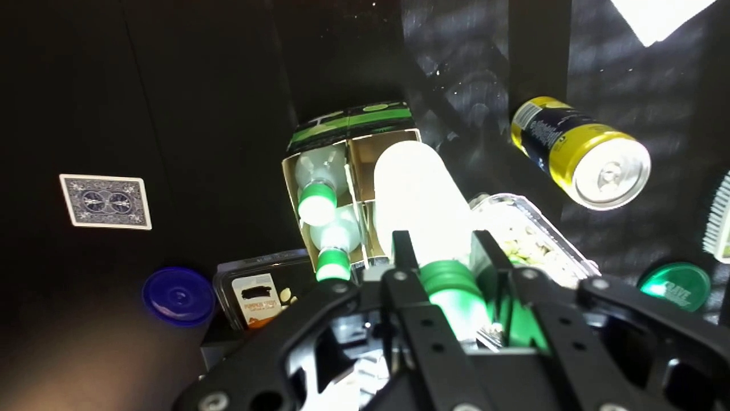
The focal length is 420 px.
Q1. how far is the blue lid from the camera along each axis (x right, y down, z forward)? give three numbers in cm.
A1. (-23.6, 11.1, 52.2)

